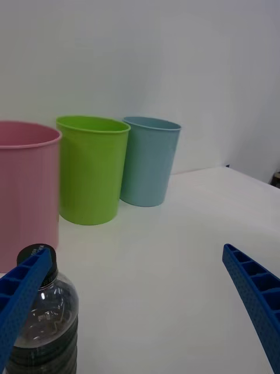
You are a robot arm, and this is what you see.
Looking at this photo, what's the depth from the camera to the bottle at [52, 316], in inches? 7.3
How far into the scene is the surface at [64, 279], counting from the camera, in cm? 21.1
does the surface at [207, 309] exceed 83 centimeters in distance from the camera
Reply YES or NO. NO
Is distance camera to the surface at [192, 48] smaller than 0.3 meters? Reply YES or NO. NO
